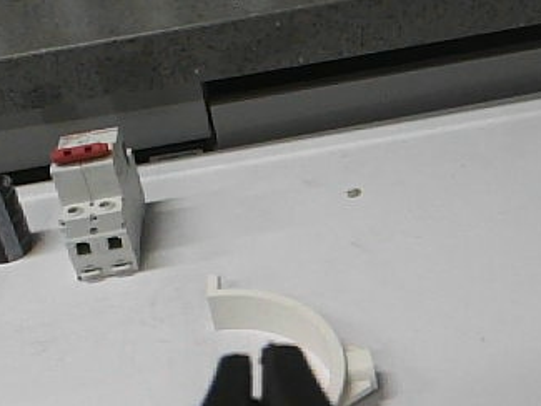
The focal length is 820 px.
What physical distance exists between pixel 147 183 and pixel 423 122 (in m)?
0.195

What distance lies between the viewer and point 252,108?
0.571 meters

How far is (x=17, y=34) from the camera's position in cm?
55.8

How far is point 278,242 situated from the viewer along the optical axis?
18.46 inches

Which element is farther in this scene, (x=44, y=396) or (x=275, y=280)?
(x=275, y=280)

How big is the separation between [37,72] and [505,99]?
1.047 feet

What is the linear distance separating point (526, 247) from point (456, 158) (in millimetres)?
104

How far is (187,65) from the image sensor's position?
52.8cm

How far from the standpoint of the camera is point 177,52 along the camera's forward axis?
52.3 centimetres

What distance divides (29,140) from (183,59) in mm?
127

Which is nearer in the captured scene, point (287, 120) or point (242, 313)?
point (242, 313)

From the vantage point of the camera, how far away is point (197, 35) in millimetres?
518

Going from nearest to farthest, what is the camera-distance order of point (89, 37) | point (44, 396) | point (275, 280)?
point (44, 396) → point (275, 280) → point (89, 37)

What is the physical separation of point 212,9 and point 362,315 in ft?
0.799

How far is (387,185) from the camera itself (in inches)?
19.84

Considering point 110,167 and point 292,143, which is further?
point 292,143

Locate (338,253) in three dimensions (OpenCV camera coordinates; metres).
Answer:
(0.037, 0.028, 0.450)

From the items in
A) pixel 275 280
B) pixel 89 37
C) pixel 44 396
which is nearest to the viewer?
pixel 44 396

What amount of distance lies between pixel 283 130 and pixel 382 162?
0.085 meters

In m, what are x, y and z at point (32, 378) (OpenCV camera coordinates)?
(-0.116, 0.086, 0.400)

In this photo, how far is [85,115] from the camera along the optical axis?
0.557m

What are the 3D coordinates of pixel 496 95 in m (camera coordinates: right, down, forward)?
(0.158, -0.075, 0.577)

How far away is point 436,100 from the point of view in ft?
1.889
